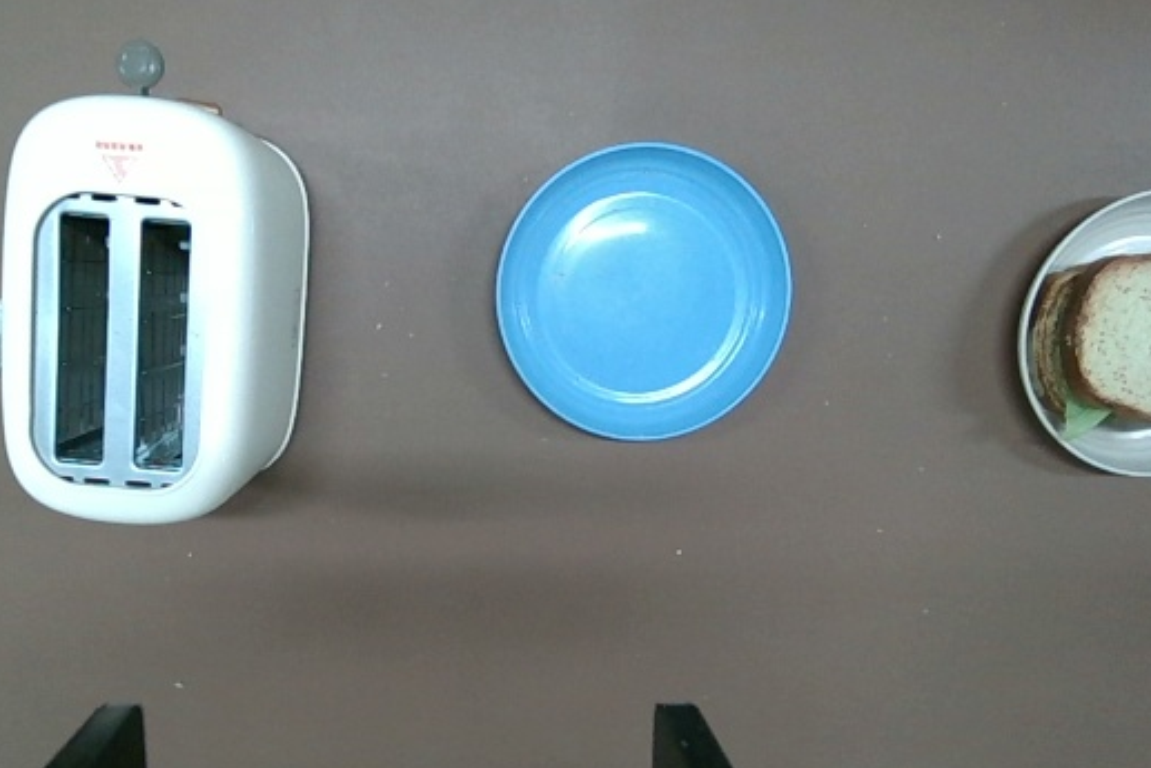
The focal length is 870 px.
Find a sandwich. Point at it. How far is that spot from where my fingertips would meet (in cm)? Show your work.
Where the fingertips would meet: at (402, 722), depth ≈ 16.4 cm
Sandwich: at (1096, 337), depth ≈ 54.7 cm
Forward = object depth - fingertip depth = 54.7 - 16.4 = 38.3 cm
Right of the fingertips ≈ 41.9 cm
Down from the fingertips ≈ -10.0 cm
Straight-line distance = √(forward² + right² + down²) = √(38.3² + 41.9² + (-10.0)²) = 57.6 cm
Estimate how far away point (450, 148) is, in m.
0.583
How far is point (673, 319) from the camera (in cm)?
59.1
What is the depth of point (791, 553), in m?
0.625
